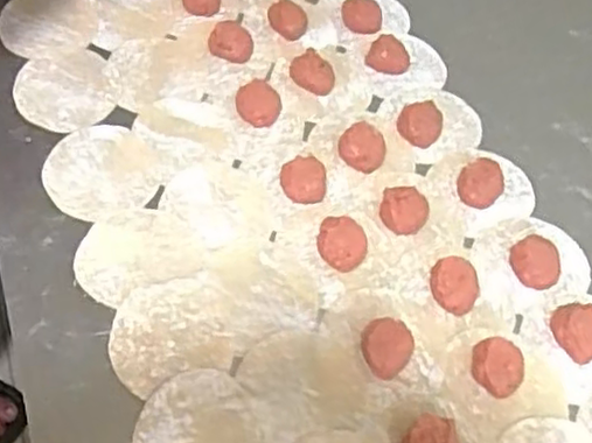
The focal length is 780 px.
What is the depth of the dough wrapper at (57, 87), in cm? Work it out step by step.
Opposite edges: (11, 93), (111, 93)
Real span ≈ 8.0 cm
Span in the image = 111 − 11 = 100 px
Distance from the camera = focal length × real span ÷ span in the image = 780 × 8.0 ÷ 100 = 62.4 cm
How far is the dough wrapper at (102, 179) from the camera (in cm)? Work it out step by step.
Opposite edges: (40, 174), (163, 174)
Real span ≈ 9.1 cm
Span in the image = 163 − 40 = 123 px
Distance from the camera = focal length × real span ÷ span in the image = 780 × 9.1 ÷ 123 = 57.7 cm
